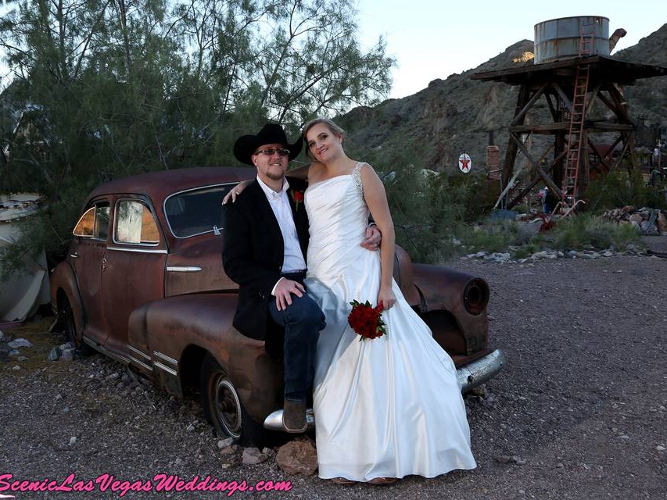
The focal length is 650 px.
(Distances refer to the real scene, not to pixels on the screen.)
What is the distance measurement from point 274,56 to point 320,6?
1074mm

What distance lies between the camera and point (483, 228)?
15618 mm

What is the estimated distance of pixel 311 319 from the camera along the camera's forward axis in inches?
130

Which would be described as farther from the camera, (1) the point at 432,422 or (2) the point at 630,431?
(2) the point at 630,431

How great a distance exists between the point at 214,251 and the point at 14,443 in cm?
177

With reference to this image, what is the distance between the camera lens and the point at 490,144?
99.2 ft

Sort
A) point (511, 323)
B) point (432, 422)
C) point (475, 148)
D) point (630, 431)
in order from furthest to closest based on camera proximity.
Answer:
1. point (475, 148)
2. point (511, 323)
3. point (630, 431)
4. point (432, 422)

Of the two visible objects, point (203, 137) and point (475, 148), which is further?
point (475, 148)

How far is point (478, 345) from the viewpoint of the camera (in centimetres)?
439

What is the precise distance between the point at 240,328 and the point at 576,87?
19046 millimetres

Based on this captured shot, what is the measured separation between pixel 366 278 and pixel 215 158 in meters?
4.29

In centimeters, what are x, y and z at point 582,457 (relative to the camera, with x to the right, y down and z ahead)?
(140, 116, 360)

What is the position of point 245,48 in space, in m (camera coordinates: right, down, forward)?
(-1.15, -2.65, 8.52)

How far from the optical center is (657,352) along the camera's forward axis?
224 inches

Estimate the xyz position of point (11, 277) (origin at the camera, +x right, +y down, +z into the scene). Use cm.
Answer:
(-354, 31, 719)

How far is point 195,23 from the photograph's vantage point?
9275mm

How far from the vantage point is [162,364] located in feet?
13.7

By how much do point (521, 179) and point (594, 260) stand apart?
18.7 m

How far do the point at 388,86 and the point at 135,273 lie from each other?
5.03 metres

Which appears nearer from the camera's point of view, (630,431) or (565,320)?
(630,431)

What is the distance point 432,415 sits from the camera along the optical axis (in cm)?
334

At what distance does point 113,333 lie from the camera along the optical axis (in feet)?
17.2

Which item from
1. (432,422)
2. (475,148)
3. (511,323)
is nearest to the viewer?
(432,422)
